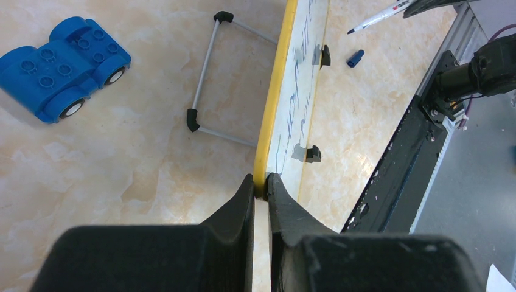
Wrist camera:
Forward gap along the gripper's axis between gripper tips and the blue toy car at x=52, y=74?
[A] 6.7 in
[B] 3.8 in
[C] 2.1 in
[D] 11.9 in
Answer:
[B] 3.8 in
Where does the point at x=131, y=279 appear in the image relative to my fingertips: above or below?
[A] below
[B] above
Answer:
[A] below
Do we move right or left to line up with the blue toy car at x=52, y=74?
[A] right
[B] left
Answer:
[B] left
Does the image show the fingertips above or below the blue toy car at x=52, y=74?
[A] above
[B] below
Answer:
[B] below
